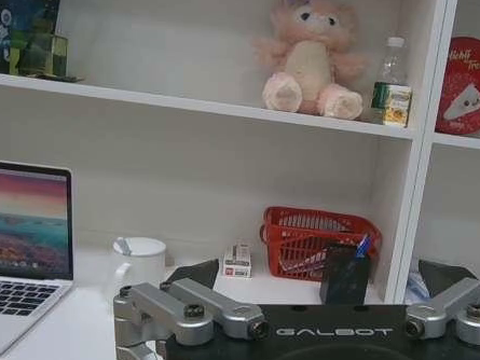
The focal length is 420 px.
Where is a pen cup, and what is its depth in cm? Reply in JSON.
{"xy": [344, 275], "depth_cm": 75.8}
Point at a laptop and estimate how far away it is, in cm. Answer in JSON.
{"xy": [8, 254], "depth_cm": 69.6}
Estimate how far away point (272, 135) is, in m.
1.009
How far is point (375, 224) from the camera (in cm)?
97.0
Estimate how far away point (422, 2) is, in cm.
82.8
